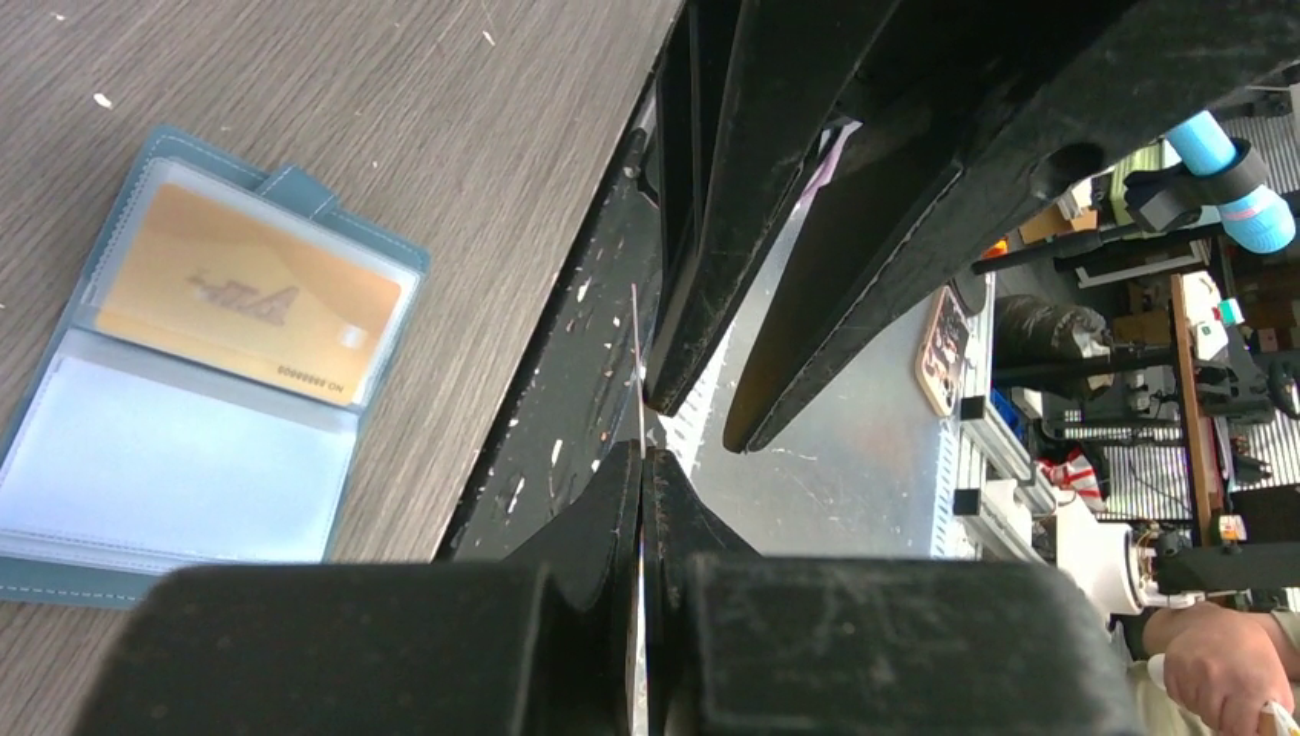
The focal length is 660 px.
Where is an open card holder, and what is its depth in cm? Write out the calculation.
Pixel: (169, 460)
Edge pixels: (127, 605), (283, 167)
Apparent size = √((283 - 127)² + (605 - 167)²) = 465 px
Physical size ≈ 15.7 cm
Distance from the camera = focal length × physical size / apparent size = 660 × 15.7 / 465 = 22.3 cm
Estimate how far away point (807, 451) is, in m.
0.51
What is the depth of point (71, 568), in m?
0.20
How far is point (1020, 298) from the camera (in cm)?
339.3
